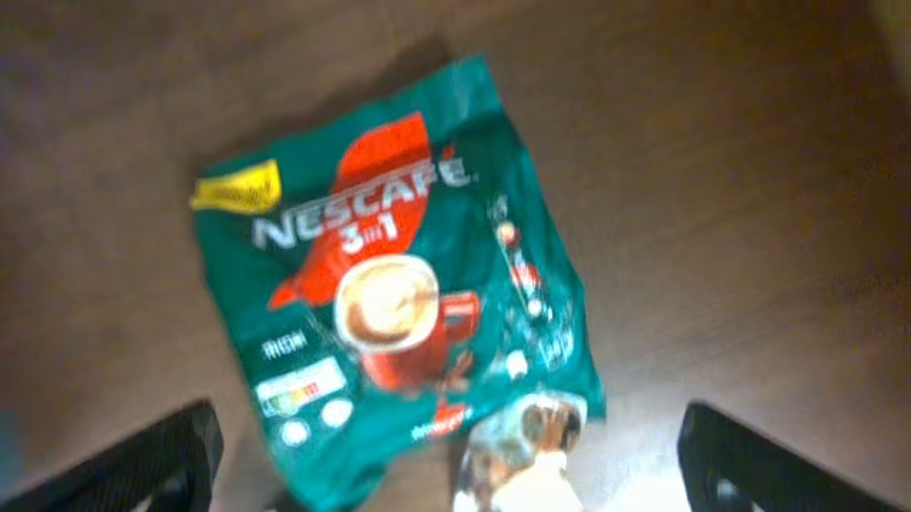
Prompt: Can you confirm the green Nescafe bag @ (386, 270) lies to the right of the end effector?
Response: no

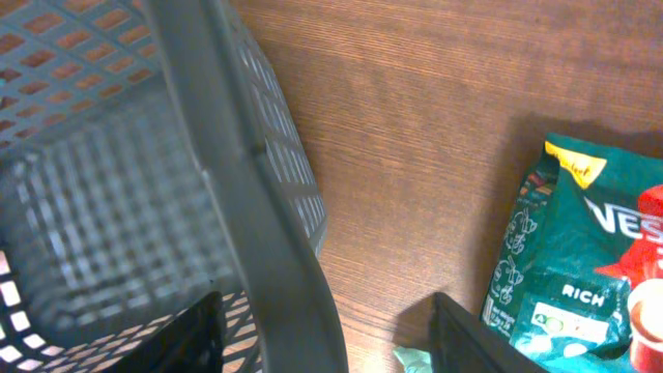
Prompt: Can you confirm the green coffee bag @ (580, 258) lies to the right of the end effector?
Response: yes

